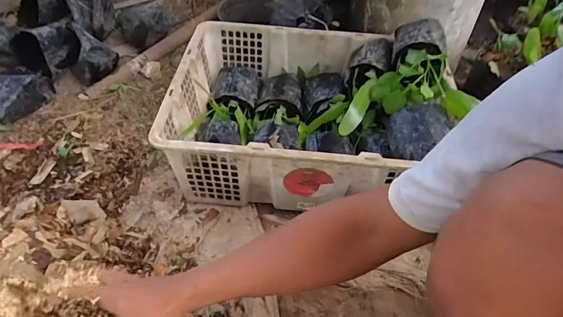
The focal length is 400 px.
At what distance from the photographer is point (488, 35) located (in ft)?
3.875

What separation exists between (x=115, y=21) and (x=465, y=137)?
0.905m

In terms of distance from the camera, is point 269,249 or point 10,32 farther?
point 10,32

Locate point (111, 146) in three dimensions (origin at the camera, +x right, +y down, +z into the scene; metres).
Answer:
(-0.323, -0.023, 0.770)

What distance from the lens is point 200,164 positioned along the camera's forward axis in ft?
2.005

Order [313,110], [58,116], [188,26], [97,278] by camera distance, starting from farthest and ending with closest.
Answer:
[188,26] → [58,116] → [313,110] → [97,278]

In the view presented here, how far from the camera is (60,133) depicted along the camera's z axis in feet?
2.587

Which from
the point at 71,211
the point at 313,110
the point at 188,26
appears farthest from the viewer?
the point at 188,26

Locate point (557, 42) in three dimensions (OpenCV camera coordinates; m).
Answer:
(0.585, -0.245, 0.846)

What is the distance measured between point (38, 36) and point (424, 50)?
737 millimetres

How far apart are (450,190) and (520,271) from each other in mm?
116

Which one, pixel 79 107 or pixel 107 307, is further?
pixel 79 107

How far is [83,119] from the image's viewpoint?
819 millimetres

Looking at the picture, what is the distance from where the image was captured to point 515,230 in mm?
214

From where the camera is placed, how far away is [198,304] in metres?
0.447

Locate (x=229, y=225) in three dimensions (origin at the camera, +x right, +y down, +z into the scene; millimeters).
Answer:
(-86, 112, 678)

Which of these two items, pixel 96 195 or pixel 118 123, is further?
pixel 118 123

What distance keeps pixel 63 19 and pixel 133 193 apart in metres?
0.500

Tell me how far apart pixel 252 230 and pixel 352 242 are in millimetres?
275

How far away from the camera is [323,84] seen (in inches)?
30.27

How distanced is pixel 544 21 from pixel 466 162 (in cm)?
74.1

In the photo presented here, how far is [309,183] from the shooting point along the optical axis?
0.620 m

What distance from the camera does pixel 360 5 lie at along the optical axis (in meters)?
0.807
